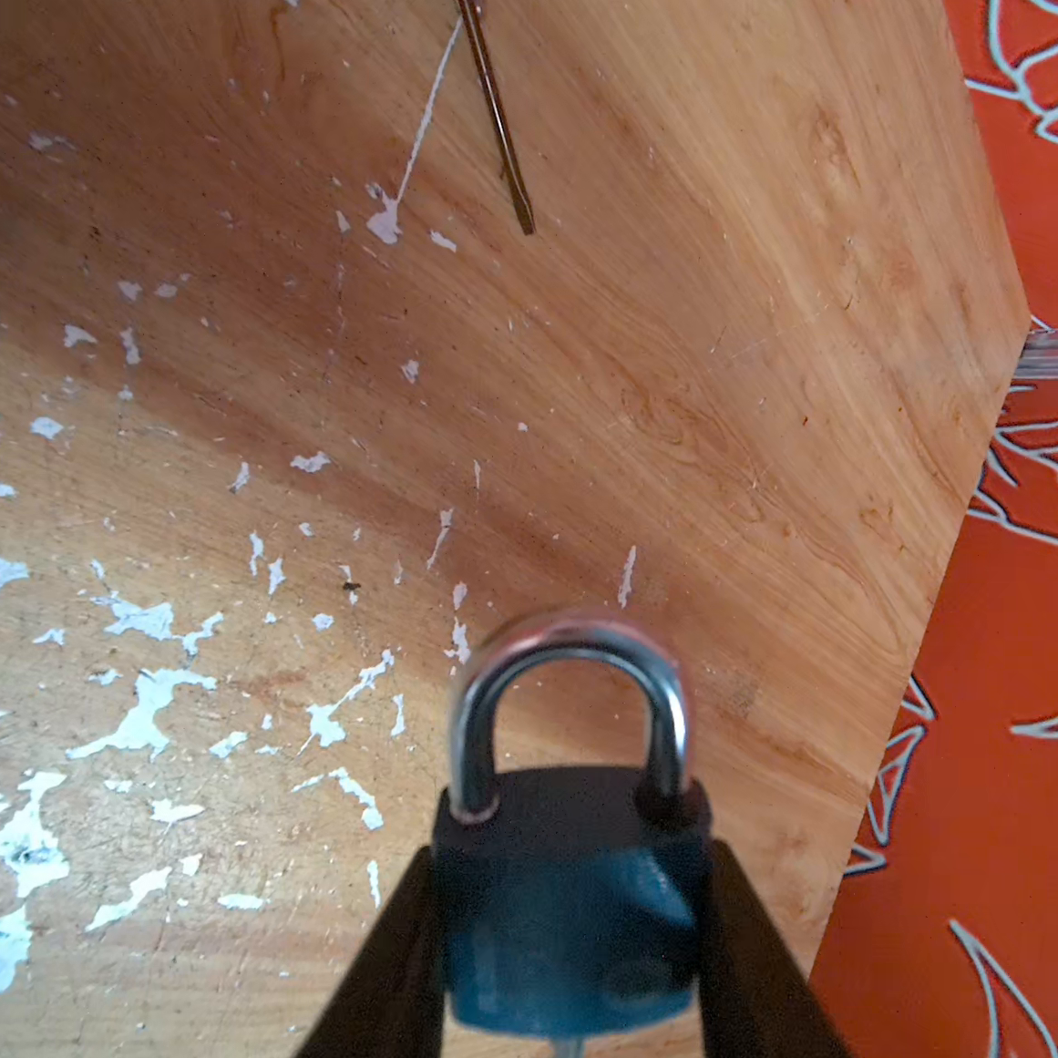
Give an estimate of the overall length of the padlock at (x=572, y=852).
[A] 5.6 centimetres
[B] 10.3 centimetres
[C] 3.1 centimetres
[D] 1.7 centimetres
[A]
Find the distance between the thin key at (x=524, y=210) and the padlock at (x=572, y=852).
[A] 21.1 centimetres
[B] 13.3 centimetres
[A]
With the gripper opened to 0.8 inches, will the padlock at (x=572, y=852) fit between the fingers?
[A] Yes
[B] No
[B]
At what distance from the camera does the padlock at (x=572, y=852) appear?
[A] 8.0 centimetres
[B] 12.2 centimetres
[A]
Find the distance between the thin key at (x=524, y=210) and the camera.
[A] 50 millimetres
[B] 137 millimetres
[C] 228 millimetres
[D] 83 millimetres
[C]
